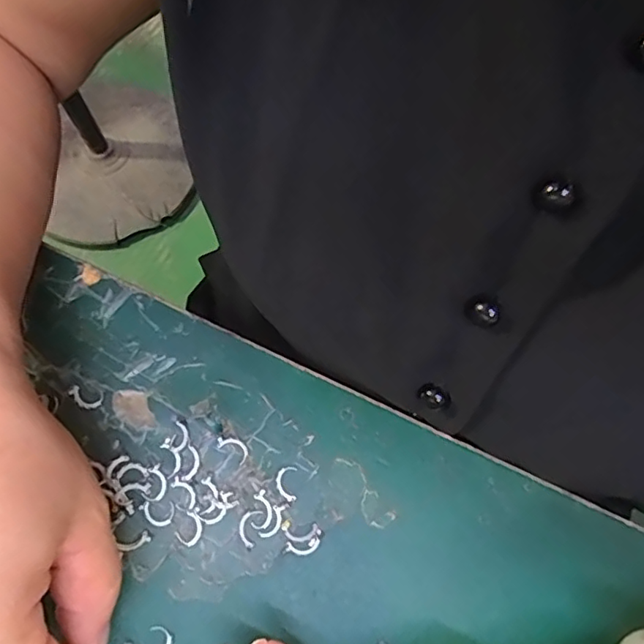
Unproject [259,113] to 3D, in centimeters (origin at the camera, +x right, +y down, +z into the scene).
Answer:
(-2.2, -7.3, 18.8)

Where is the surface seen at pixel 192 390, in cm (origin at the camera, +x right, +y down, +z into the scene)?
(-5.7, 3.0, 23.4)

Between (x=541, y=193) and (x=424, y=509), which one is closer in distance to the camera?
(x=541, y=193)

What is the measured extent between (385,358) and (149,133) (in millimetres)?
1021

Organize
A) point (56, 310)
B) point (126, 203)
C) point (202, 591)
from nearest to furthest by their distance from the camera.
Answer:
1. point (202, 591)
2. point (56, 310)
3. point (126, 203)

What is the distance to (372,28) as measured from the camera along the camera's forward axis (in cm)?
15.6

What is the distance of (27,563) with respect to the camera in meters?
0.150

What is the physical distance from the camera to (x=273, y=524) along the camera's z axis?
216 millimetres

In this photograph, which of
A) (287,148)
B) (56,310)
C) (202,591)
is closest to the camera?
(287,148)

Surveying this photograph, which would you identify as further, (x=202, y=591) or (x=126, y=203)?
(x=126, y=203)

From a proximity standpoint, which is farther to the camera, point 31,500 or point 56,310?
point 56,310

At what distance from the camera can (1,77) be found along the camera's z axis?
22.4 cm

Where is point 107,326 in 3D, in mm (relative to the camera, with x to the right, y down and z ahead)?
(-97, 2, 242)

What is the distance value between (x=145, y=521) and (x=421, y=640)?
0.385ft

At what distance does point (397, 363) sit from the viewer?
0.201 meters

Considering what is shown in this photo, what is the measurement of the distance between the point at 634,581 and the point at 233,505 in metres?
0.163

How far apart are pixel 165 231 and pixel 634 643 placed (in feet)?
3.317

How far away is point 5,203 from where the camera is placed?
213mm

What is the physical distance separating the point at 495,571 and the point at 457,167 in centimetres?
15.8

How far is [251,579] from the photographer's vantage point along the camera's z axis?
0.211 meters

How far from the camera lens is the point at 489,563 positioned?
0.214 metres

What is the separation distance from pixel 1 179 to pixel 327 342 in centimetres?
14.6

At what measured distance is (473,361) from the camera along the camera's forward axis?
0.190 metres
